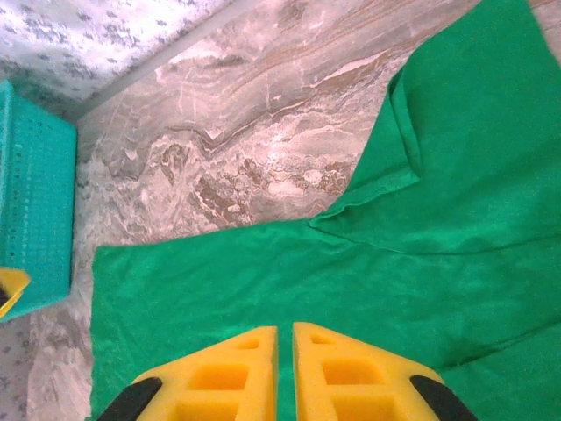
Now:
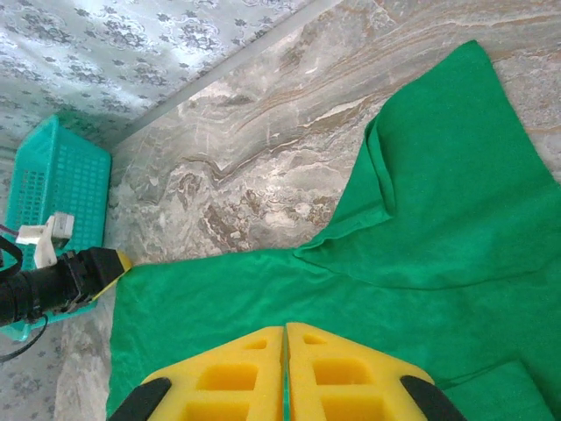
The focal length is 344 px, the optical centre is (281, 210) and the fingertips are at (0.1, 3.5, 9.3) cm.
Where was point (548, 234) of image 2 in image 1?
out of view
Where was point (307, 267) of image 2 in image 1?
[323, 238]
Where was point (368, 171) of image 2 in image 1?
[392, 132]
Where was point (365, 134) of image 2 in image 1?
[388, 91]
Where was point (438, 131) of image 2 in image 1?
[470, 85]
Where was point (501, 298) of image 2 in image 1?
[547, 258]
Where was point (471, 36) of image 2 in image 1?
out of view
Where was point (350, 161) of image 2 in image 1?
[366, 123]
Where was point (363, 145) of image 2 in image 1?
[385, 103]
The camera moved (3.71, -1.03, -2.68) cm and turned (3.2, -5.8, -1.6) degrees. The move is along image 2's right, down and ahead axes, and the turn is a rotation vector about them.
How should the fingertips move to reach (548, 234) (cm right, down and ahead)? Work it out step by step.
Same point in image 1: out of view, so can't triangulate
Depth: about 18.8 cm
Right of the camera: about 14.8 cm
Down from the camera: about 1.3 cm
From the fingertips = (right, down, depth) - fingertips = (14.8, 1.3, 18.8) - (0.1, 3.5, 9.3) = (14.7, -2.2, 9.5) cm
If I closed now, would that point be between the fingertips? no
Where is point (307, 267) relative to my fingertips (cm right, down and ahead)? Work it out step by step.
Same point in image 1: (323, 238)
Lens distortion: small
Corrected for the turn = (323, 238) rotated by (-3.2, 5.8, 1.6) degrees = (358, 260)
Disparity in x = 358 - 307 = 51 px
Pixels from centre = 358 - 281 = 77 px
Depth = (focal length * move right - pixels from centre * move ahead) / disparity = (344 * 3.71 - 77 * (-2.68)) / 51 = (1276.24 - (-206.36)) / 51 = 1482.6 / 51 = 29.1 cm
Right of the camera = (x - centre x) * depth / focal length = (307 - 281) * 29.1 / 344 = 2.2 cm
Down from the camera = (y - centre y) * depth / focal length = (267 - 210) * 29.1 / 344 = 4.8 cm
From the fingertips = (right, down, depth) - fingertips = (2.2, 4.8, 29.1) - (0.1, 3.5, 9.3) = (2.1, 1.3, 19.8) cm
If I closed now, would that point be between the fingertips? no
